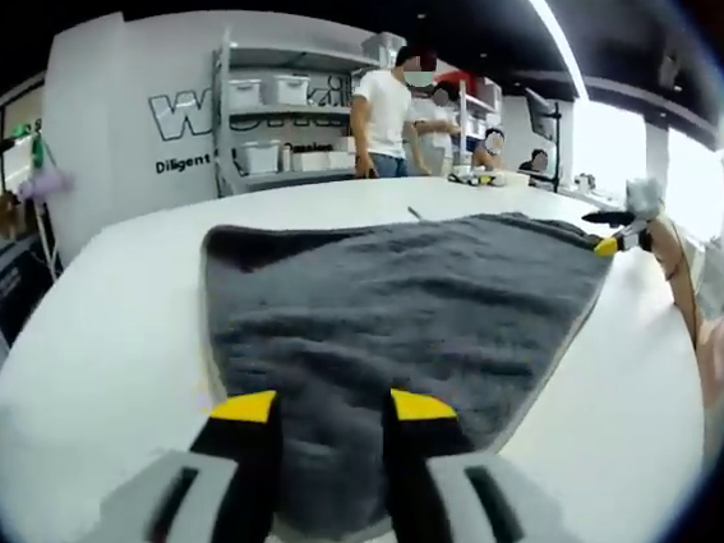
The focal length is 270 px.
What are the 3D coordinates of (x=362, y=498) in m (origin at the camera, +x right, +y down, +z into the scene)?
(0.002, 0.099, 0.086)

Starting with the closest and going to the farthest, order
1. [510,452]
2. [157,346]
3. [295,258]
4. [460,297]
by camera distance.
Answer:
[510,452], [157,346], [460,297], [295,258]

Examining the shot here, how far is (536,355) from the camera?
0.550 ft

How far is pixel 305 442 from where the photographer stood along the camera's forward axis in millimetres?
111

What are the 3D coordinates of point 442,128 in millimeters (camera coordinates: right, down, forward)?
(766, -1313, 2151)

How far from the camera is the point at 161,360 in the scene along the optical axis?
157 millimetres

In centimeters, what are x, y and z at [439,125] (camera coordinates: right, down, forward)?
(74.1, -133.3, 214.1)

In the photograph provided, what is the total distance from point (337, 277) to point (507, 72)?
5.753m

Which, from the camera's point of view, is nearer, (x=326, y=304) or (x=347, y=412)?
(x=347, y=412)

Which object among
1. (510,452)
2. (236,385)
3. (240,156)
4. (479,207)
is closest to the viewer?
(510,452)

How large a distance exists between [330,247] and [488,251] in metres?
0.224

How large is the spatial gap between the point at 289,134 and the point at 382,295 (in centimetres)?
266.5

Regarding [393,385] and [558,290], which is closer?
[393,385]

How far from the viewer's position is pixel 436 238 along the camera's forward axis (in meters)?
0.384

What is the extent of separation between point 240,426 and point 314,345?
103 millimetres

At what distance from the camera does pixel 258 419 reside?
0.082m

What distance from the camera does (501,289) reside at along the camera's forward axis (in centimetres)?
25.5

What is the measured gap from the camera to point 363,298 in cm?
23.7

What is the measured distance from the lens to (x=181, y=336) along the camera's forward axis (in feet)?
0.610

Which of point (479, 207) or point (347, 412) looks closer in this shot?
point (347, 412)

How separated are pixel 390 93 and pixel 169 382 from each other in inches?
66.66

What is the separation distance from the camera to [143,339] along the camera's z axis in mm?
174

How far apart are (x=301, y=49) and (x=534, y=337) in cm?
240.9
